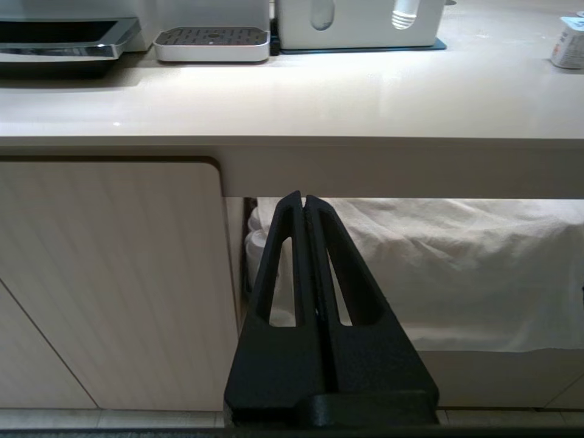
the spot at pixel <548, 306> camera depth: 0.849 meters.
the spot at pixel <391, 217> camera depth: 0.850 meters.
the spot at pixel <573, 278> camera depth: 0.831 meters.
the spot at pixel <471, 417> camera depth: 1.123 meters.
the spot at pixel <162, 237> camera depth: 0.594 meters.
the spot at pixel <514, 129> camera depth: 0.518 meters.
